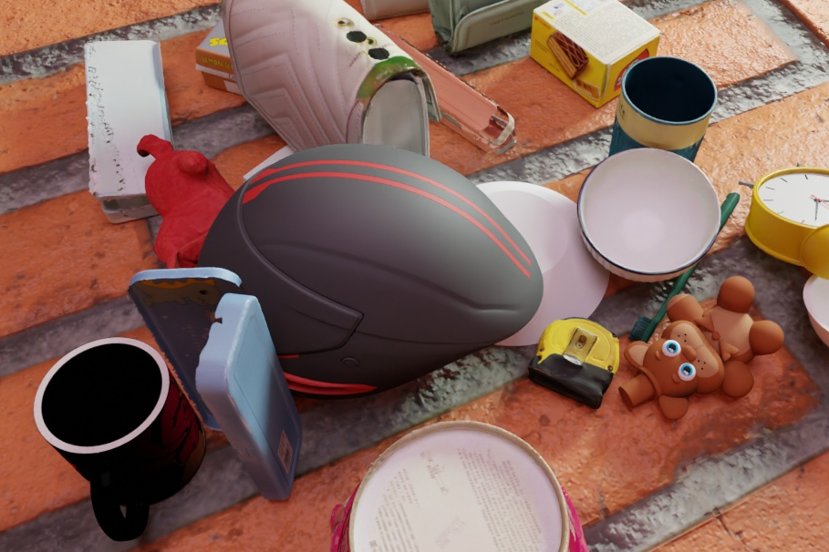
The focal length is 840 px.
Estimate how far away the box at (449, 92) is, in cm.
82.4
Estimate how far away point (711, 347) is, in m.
0.62
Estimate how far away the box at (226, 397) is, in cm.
52.5
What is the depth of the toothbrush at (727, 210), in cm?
72.6
